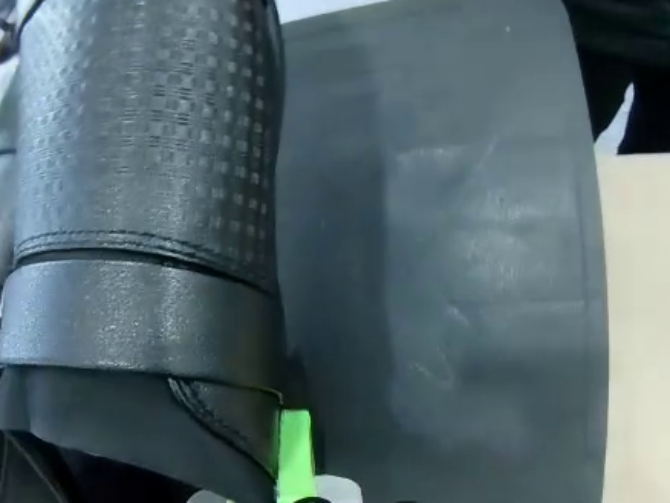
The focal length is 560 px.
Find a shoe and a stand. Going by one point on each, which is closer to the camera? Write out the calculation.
Shoe: pixel (152, 176), depth ~ 10.8 cm
Stand: pixel (450, 253), depth ~ 22.0 cm
Compare the depths: 10.8 < 22.0
Answer: shoe
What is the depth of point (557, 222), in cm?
20.0
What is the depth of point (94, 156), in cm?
10.8
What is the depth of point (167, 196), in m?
0.109
